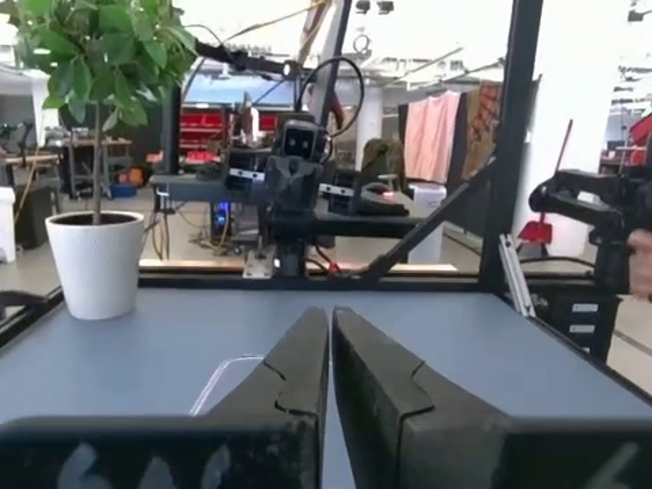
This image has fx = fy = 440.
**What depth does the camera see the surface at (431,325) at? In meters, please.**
0.650 meters.

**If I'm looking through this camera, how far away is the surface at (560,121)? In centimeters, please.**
400.7 centimeters.

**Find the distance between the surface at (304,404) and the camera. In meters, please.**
0.061 meters.

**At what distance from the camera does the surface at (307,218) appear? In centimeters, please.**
74.3 centimeters.

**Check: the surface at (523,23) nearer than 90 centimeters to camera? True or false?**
True.

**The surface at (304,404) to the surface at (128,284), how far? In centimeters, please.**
61.4 centimeters.

